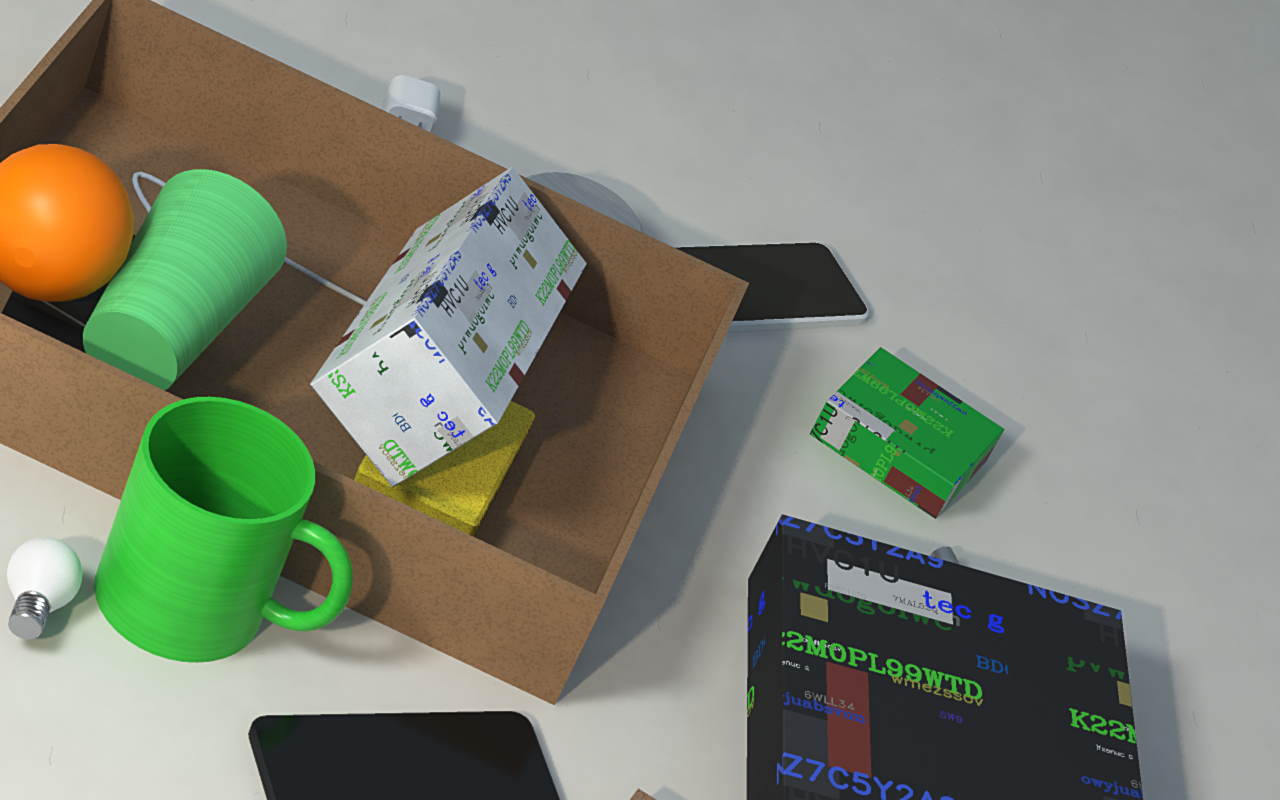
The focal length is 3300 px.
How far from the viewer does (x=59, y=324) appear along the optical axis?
5.608 feet

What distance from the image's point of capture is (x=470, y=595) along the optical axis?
5.398ft

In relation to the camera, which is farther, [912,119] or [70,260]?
[912,119]

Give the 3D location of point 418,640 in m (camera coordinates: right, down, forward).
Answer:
(-0.112, 0.122, 1.672)

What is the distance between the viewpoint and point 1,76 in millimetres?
1889

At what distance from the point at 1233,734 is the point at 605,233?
1.475 feet

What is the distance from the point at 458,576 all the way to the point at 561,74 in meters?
0.532

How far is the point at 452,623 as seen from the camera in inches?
65.32

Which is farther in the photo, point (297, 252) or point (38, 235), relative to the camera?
point (297, 252)

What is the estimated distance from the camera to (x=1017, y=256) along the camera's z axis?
6.919ft

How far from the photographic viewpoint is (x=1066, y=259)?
2.126 meters

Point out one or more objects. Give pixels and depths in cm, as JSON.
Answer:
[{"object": "bulb", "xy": [41, 583], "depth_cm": 157.3}]

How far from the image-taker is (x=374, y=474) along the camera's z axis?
5.610 ft

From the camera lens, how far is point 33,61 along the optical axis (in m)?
1.909

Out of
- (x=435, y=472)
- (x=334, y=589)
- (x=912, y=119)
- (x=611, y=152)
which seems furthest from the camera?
(x=912, y=119)

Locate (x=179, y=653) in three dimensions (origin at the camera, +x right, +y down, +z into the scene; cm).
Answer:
(-22.4, 12.3, 160.2)

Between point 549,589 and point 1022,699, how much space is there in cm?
26.6

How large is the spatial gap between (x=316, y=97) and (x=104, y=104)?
13.0cm
